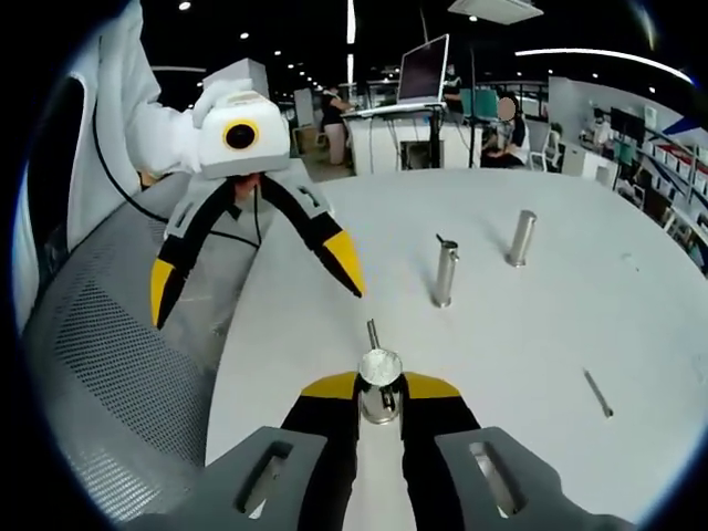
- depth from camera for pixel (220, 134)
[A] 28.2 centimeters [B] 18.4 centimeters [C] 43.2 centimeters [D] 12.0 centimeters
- [D]
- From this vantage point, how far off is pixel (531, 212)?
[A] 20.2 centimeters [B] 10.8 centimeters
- [A]
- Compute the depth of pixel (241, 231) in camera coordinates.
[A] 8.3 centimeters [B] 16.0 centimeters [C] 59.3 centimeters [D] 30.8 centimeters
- [D]
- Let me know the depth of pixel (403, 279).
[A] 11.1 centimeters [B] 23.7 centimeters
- [B]
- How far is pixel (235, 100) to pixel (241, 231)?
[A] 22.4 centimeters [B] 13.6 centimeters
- [A]
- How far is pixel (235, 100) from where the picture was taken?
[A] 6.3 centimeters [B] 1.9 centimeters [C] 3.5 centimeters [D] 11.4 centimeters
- [D]
